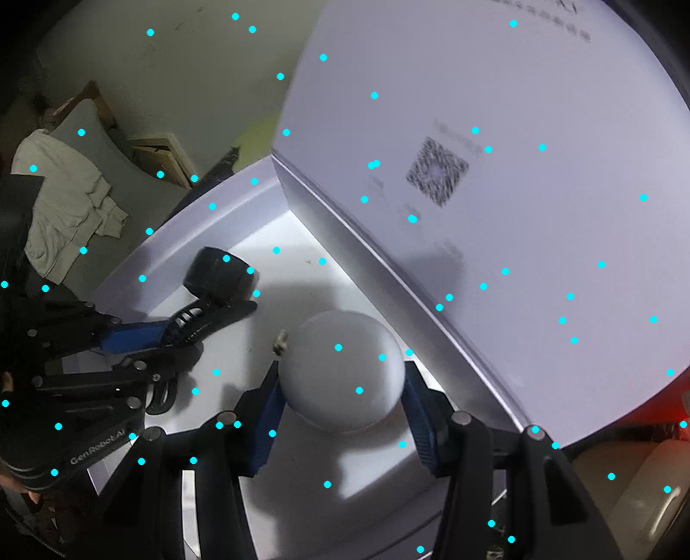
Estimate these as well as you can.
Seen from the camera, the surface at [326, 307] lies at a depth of 16.6cm.
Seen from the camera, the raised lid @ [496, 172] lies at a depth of 6.4cm.
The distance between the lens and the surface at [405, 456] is 12.7cm.
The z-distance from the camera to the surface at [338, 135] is 10.5cm.
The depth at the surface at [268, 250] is 18.7cm.
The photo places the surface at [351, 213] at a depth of 11.7cm.
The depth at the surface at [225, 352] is 16.0cm.
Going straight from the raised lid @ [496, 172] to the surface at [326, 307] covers 12.5cm.
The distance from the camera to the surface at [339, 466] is 12.8cm.
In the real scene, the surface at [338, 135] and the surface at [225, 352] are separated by 14.5cm, point to point.
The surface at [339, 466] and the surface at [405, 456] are 3.8cm apart.
